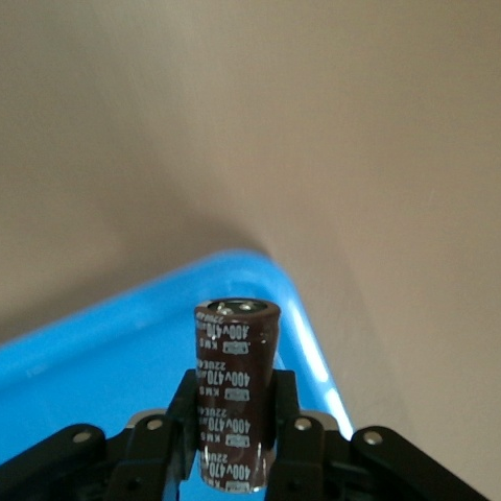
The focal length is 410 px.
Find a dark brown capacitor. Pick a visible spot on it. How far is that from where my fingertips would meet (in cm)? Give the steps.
Where the fingertips would meet: at (238, 407), depth: about 16.4 cm
Dark brown capacitor: at (236, 328), depth: about 12.3 cm
Ahead = object depth - fingertip depth = 12.3 - 16.4 = -4.1 cm
Right of the fingertips: about 0.2 cm
Down from the fingertips: about -4.0 cm
Straight-line distance = sqrt(ahead^2 + right^2 + down^2) = sqrt((-4.1)^2 + 0.2^2 + (-4.0)^2) = 5.7 cm
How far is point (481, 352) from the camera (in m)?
0.278
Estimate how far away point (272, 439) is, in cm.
13.5
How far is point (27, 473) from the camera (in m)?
0.095
